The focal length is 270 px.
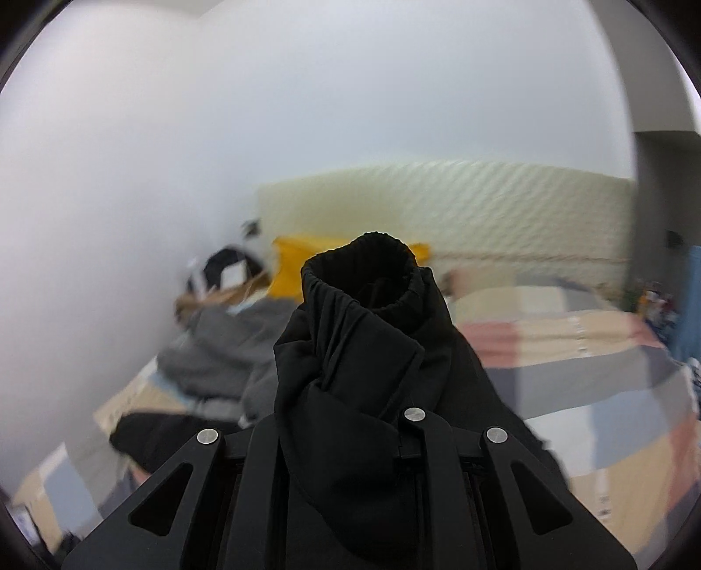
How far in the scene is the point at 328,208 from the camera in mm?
1079

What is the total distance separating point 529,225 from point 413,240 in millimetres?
462

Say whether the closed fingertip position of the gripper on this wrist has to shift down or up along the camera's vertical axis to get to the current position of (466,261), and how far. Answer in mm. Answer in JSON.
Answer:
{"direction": "up", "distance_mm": 156}

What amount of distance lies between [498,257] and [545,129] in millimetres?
583

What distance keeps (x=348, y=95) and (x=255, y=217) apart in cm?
78.3

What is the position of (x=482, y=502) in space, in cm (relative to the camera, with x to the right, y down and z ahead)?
(3.5, 5.5, 4.8)

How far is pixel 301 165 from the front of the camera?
3.708 feet

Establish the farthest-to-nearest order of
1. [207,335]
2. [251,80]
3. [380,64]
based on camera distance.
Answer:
[251,80], [380,64], [207,335]

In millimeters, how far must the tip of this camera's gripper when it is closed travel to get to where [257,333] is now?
674

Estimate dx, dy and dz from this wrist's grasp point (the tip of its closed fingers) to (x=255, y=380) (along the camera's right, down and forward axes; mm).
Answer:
(-199, 151, 402)

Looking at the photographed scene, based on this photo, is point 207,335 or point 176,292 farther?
point 176,292

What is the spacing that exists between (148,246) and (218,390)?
0.99 meters

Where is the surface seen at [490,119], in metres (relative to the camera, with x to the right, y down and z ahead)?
(0.550, -0.669, 0.771)

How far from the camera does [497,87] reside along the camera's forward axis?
0.70 metres

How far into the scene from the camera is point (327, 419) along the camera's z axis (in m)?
0.08

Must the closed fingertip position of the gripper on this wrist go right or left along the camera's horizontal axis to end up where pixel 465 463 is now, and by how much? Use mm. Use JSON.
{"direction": "right", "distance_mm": 33}

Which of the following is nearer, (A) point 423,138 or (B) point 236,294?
(A) point 423,138

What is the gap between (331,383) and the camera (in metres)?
0.09

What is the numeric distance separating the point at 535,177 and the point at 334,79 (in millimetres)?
917

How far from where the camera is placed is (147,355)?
1.09 metres

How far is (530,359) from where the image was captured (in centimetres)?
53.4

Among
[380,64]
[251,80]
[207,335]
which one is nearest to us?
[207,335]

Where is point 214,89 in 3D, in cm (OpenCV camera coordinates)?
(-78.8, -119.2, 109.8)

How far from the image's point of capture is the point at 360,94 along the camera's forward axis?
35.85 inches

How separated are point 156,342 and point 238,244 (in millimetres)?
735

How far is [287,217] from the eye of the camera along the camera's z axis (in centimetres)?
115.7
